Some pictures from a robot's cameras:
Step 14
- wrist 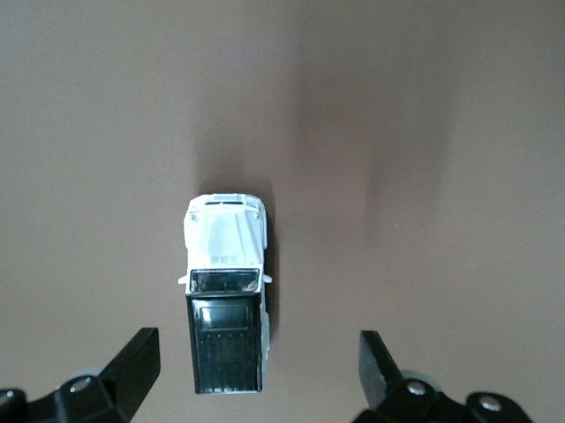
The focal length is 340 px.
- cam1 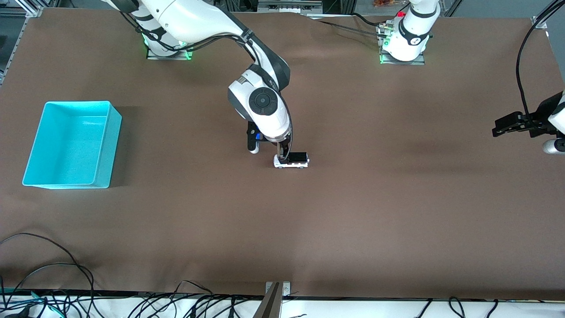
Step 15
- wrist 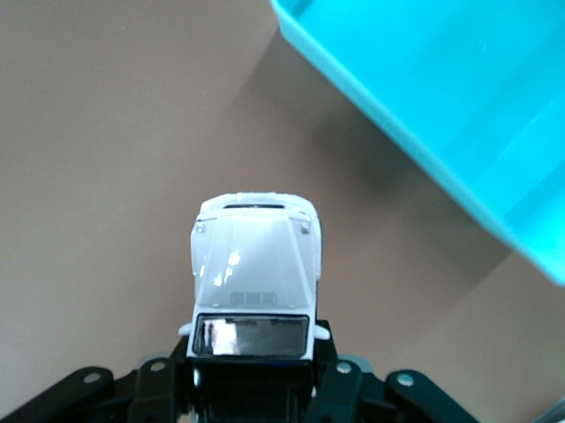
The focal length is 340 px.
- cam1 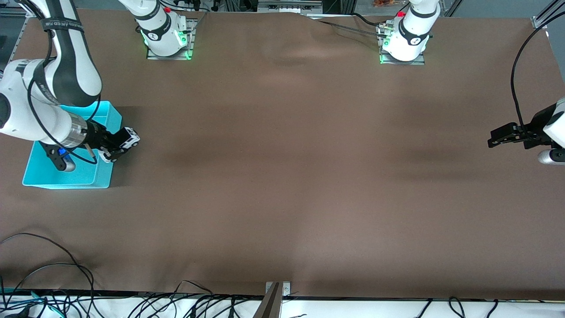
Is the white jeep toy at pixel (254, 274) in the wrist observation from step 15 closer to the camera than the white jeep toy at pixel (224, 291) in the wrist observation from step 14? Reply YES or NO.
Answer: YES.
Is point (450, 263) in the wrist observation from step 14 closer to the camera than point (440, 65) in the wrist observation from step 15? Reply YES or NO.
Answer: YES.
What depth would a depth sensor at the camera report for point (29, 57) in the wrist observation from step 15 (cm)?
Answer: 28.7
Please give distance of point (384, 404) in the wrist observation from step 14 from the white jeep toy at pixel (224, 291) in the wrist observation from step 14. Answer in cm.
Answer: 11.7
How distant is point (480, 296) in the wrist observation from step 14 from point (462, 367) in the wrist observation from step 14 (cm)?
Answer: 6.4
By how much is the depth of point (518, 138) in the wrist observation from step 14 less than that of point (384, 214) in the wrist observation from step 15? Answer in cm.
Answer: 12.6
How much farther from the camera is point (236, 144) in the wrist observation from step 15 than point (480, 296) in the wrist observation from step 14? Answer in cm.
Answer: 6.5
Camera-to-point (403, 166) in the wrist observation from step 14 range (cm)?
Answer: 23.2
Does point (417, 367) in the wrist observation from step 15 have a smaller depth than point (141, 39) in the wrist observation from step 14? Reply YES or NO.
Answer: NO.
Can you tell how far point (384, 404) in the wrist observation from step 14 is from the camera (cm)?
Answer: 9.7
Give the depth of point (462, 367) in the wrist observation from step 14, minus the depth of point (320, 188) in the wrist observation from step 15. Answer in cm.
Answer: -6.8
